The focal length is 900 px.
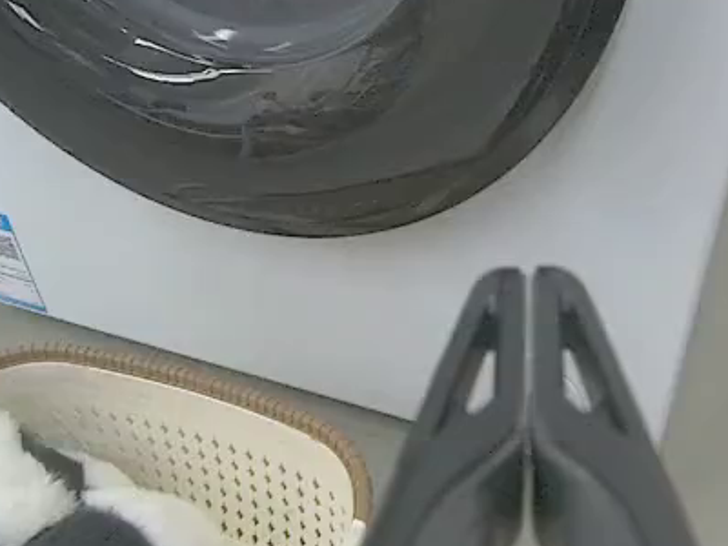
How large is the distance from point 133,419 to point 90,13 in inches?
10.31

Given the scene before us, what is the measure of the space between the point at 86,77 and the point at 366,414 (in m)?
0.33

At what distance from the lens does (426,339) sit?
628mm

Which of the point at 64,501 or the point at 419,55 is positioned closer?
the point at 419,55

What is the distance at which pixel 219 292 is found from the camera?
0.69 metres

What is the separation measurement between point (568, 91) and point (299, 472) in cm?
30.6

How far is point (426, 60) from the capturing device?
0.44 metres

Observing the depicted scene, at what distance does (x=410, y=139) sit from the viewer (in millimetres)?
470

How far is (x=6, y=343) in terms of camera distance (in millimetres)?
833

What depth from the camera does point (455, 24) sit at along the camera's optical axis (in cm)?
42.2

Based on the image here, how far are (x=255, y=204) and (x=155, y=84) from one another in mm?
92

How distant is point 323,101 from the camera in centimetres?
49.3

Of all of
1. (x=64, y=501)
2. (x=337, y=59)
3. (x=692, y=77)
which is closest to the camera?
(x=692, y=77)

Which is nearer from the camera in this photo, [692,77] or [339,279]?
[692,77]

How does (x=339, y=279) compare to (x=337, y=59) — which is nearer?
(x=337, y=59)

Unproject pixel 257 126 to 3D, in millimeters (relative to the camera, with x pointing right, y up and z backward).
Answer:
(-58, 84, -518)

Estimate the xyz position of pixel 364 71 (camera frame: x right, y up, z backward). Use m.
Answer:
(0.001, 0.107, -0.476)

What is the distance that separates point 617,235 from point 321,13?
215 mm

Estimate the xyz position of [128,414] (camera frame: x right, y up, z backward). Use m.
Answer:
(-0.153, -0.093, -0.626)

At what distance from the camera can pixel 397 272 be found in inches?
23.48

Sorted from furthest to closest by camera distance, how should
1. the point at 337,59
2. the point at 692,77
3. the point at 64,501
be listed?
the point at 64,501 → the point at 337,59 → the point at 692,77

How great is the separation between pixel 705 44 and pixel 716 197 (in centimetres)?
9.0

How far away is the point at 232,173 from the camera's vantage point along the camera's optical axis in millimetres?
544
